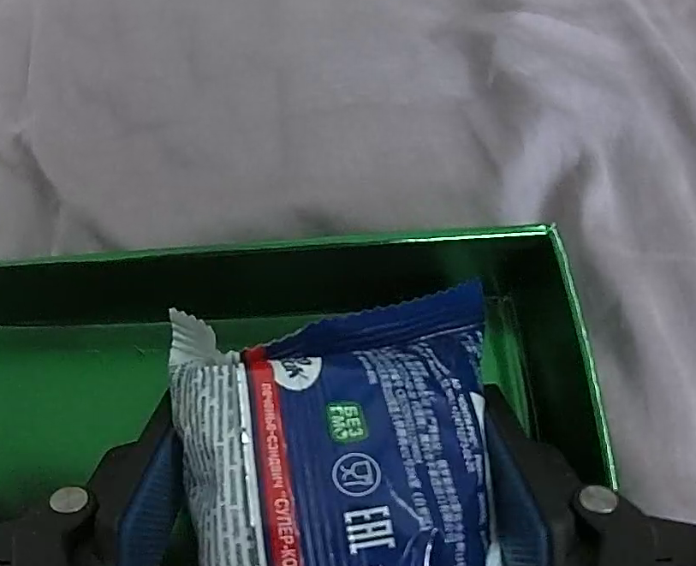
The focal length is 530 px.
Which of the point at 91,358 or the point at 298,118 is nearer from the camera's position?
the point at 91,358

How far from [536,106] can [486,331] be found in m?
0.068

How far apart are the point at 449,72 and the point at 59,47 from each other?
14.5 centimetres

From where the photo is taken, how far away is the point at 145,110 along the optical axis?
150 millimetres

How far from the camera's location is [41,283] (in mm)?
112

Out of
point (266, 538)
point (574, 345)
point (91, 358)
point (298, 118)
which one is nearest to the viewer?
point (266, 538)

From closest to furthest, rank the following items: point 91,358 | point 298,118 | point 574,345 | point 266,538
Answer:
1. point 266,538
2. point 574,345
3. point 91,358
4. point 298,118

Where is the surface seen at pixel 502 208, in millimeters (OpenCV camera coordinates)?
(40, -19, 132)

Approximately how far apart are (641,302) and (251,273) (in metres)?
0.095

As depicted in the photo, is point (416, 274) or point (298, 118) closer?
point (416, 274)

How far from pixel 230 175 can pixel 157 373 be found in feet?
0.185

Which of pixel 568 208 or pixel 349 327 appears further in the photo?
pixel 568 208

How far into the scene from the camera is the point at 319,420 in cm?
8.4

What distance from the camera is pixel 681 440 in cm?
10.3

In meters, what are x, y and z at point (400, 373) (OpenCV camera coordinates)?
(0.010, 0.017, 0.097)

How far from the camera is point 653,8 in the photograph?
0.579 feet

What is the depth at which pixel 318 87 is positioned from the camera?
0.152 meters

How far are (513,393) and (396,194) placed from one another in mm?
58

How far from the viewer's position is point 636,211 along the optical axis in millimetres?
129

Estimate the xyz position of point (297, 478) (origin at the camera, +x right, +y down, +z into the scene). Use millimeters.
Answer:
(-7, 29, 75)

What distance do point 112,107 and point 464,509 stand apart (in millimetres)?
150

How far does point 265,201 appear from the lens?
13.6cm

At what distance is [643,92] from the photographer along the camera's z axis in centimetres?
14.7
